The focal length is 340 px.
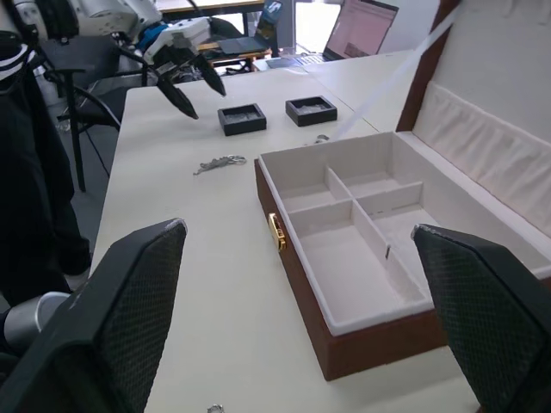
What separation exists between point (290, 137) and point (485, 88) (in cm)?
27.1

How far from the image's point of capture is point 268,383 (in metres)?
0.226

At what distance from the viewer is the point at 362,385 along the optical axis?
22.0 centimetres

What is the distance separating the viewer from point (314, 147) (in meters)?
0.370

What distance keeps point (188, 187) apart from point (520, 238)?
1.114 ft

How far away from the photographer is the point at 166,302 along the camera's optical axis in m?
0.082

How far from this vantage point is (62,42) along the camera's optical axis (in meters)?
0.450

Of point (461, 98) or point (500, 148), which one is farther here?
point (461, 98)

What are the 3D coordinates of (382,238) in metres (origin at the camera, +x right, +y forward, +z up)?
(0.090, 0.282, -0.029)

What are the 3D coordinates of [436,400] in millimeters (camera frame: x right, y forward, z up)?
(102, 211, -125)

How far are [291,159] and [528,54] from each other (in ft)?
0.726

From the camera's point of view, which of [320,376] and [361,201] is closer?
[320,376]

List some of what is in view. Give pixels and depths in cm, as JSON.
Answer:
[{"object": "box", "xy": [379, 232], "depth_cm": 28.8}]

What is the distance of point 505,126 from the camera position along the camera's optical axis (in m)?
0.282

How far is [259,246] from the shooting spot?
32.9 centimetres

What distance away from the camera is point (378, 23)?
1119mm

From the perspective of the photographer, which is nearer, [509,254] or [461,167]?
[509,254]

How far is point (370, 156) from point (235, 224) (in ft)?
0.566
